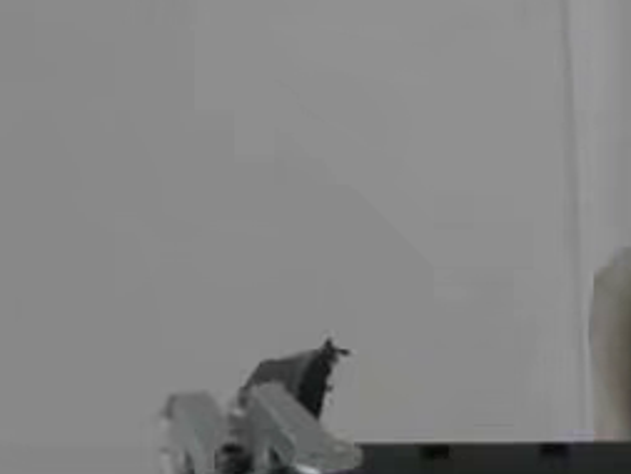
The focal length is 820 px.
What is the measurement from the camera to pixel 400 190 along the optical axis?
0.526 meters

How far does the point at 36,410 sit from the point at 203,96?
0.223 metres

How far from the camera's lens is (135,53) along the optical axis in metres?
0.524

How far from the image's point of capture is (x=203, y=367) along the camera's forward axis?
1.791 feet

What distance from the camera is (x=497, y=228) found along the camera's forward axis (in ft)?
1.726

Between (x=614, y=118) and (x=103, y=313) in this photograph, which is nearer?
(x=614, y=118)

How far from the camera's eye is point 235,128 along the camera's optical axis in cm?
52.7

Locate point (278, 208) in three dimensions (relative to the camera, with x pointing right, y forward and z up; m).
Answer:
(-0.022, 0.531, 0.019)

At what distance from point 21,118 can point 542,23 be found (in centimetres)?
33.2

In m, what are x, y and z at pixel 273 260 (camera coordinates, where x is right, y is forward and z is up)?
(-0.025, 0.535, -0.014)

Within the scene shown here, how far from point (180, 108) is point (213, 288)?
0.377 feet

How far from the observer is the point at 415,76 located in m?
0.516

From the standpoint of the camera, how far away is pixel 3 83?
531mm

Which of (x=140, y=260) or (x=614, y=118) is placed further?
(x=140, y=260)

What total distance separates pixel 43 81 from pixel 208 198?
123 millimetres

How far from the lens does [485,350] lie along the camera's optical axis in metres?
0.536

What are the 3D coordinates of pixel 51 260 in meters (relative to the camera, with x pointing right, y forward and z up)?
(-0.162, 0.543, -0.013)

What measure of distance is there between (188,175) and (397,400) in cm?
19.7

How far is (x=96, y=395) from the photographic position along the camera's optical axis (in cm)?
55.1

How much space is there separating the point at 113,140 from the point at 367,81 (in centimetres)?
16.3

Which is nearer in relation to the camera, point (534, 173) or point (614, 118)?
point (614, 118)
